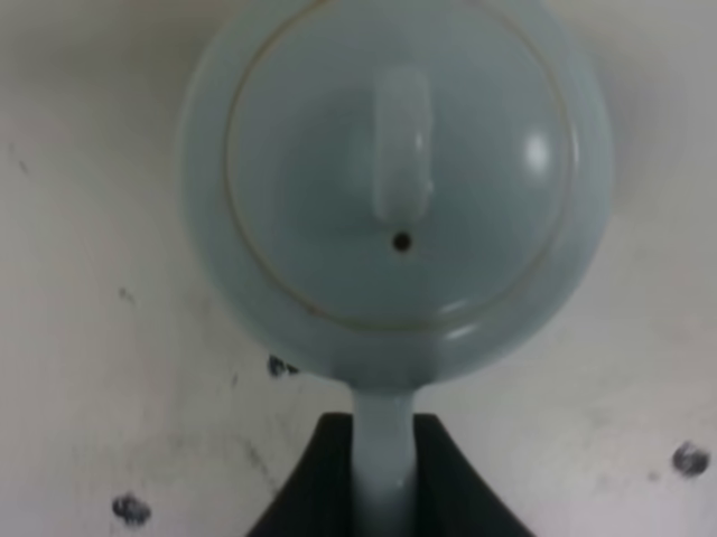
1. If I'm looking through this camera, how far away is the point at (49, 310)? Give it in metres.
Depth: 0.194 m.
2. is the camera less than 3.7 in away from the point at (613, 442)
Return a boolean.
false
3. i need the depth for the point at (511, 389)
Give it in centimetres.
Around 18.5 cm.
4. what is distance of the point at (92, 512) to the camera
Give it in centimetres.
20.4 cm.
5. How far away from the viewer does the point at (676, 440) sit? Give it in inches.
Looks like 7.2 in.
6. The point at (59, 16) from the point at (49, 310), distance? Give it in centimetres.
It comes to 7.9 cm.
